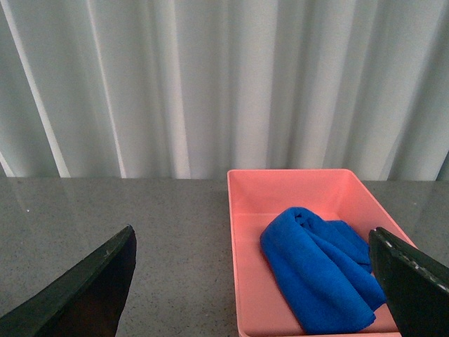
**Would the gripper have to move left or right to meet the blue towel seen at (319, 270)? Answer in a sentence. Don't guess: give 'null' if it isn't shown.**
The side of the gripper that the blue towel seen at (319, 270) is on is the right.

